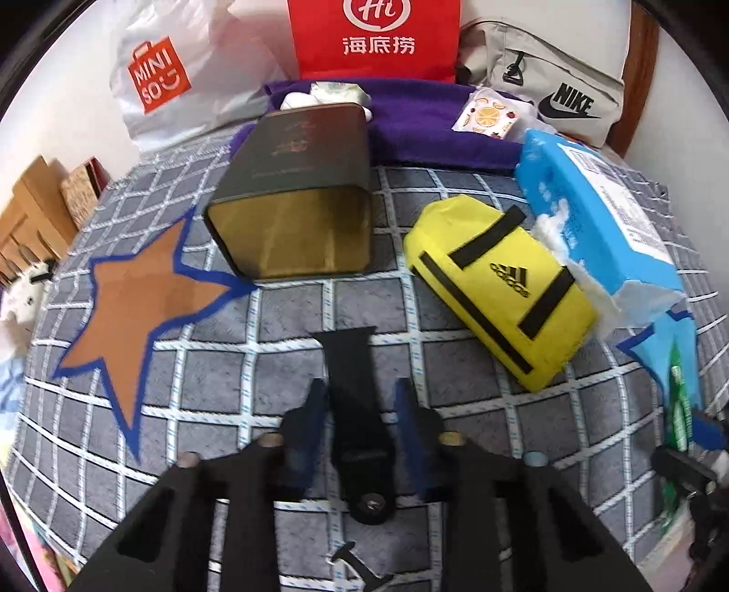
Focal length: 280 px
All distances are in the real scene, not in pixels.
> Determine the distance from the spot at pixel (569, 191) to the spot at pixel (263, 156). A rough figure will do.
18 cm or so.
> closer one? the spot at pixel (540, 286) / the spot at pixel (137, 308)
It's the spot at pixel (540, 286).
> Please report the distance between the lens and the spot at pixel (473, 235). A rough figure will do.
It's about 14 cm away.
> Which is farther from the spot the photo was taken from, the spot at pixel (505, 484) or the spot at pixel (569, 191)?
Looks like the spot at pixel (569, 191).
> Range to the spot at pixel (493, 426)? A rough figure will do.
I'd say 11 cm.
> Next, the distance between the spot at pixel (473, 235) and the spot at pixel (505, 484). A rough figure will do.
I'd say 12 cm.
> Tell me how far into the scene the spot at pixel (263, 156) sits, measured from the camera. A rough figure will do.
12 cm from the camera.
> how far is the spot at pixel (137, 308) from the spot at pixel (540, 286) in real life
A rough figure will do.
~25 cm
